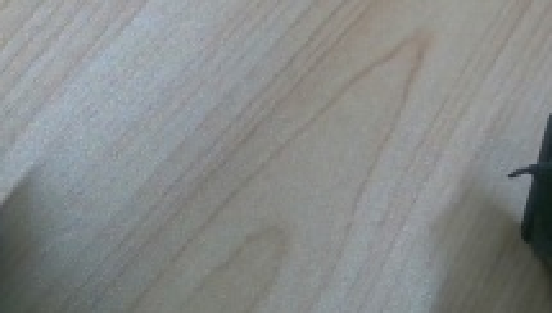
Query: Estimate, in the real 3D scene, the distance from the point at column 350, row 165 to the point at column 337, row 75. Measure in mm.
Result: 19 millimetres
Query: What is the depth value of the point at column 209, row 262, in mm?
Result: 94 millimetres
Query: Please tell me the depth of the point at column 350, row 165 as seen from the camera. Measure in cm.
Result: 10.3 centimetres
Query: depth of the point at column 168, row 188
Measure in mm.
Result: 98 millimetres
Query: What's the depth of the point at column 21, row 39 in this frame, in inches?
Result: 4.2 inches
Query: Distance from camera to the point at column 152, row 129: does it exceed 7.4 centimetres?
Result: Yep
